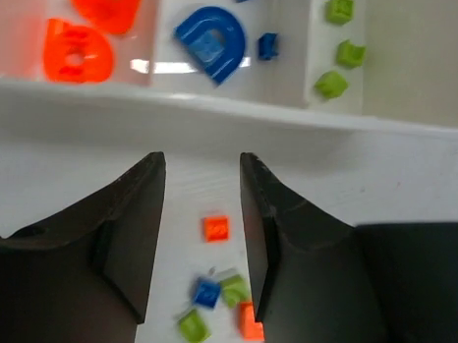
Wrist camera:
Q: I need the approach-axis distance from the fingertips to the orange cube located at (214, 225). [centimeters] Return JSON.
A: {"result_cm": 2.7}
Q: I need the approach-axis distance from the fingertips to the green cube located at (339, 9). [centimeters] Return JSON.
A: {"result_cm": 16.5}
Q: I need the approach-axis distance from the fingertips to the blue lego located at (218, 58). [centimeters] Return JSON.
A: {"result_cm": 11.7}
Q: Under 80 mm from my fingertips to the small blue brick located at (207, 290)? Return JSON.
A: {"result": false}
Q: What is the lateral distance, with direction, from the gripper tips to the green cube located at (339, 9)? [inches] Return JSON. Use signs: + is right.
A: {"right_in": 3.7}
